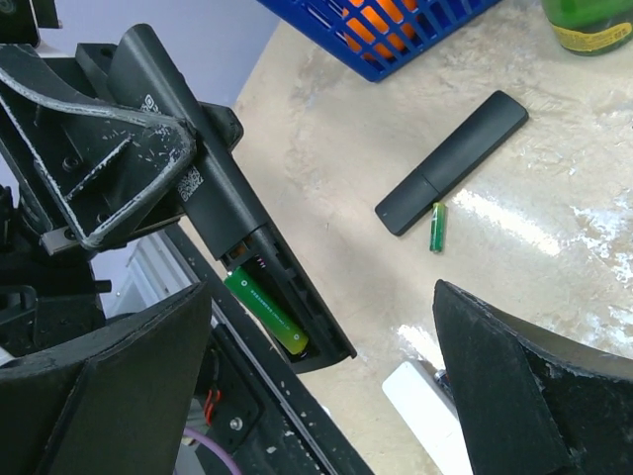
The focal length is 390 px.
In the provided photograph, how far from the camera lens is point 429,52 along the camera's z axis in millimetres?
392

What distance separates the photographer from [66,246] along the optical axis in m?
0.177

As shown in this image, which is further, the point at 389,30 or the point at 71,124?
the point at 389,30

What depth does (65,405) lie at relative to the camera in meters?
0.066

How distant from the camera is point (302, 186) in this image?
0.459 m

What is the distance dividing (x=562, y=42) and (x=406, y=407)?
308mm

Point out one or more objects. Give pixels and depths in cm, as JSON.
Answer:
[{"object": "bright sheen", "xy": [499, 220], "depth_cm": 31.4}]

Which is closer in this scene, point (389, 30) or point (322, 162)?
point (389, 30)

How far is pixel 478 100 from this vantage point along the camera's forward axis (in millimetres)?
348

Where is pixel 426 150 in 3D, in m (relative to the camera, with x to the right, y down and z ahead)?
(0.097, -0.088, 0.369)

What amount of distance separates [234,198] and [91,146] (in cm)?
7.9

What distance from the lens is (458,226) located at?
0.334 meters

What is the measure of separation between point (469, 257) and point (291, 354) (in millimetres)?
209

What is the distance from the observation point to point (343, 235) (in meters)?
0.406

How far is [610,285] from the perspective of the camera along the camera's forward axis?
26.0cm

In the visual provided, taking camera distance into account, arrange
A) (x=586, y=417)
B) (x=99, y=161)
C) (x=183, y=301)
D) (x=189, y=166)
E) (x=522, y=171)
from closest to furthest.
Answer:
(x=586, y=417), (x=183, y=301), (x=189, y=166), (x=99, y=161), (x=522, y=171)

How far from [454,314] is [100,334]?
0.329 feet

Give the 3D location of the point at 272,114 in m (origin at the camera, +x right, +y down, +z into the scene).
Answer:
(-0.070, -0.175, 0.525)
